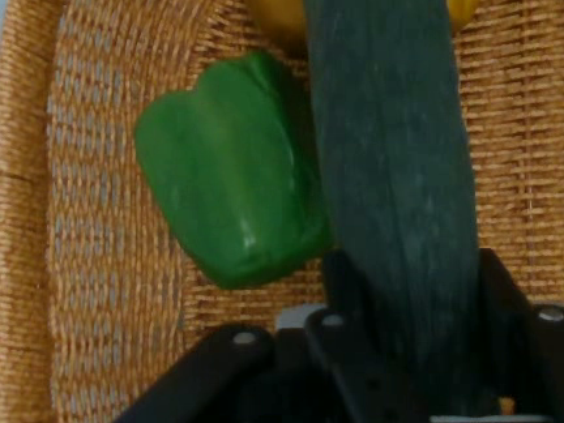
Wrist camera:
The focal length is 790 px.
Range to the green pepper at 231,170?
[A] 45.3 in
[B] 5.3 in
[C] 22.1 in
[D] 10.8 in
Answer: D
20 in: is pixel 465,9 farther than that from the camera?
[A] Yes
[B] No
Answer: B
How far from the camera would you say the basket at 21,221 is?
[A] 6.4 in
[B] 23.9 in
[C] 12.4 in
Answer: C
